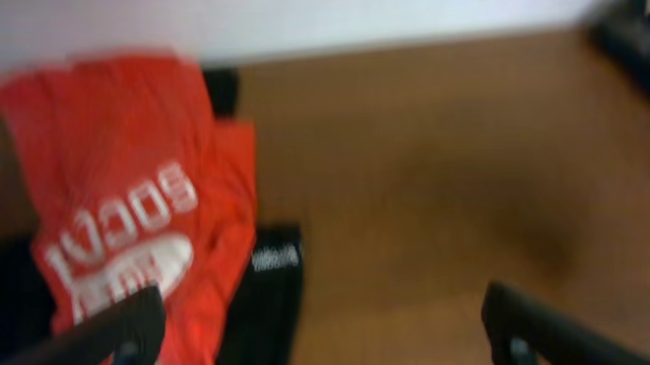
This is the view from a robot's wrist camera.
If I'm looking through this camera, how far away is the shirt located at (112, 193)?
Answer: 36.3 centimeters
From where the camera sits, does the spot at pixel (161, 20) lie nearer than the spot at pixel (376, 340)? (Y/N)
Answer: N
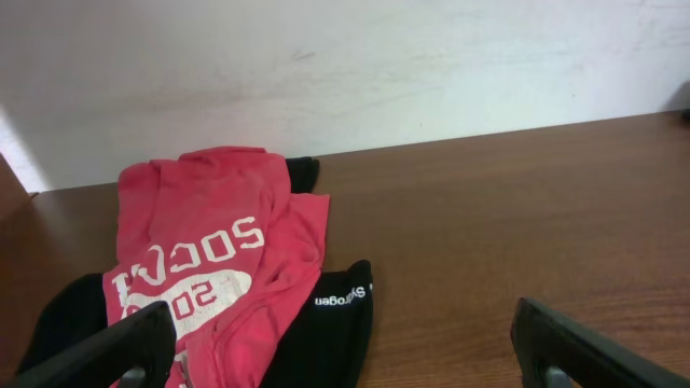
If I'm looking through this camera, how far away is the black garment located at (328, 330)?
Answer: 28.6 centimeters
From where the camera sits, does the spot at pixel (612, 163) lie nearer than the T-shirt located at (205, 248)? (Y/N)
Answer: N
